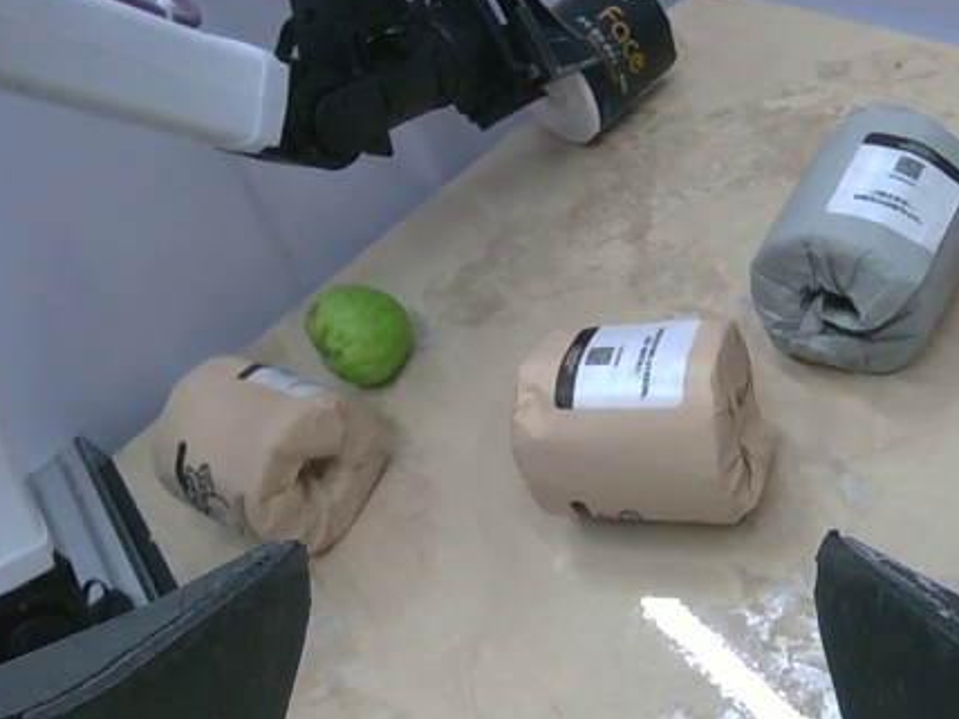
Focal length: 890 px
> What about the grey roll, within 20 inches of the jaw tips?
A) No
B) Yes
B
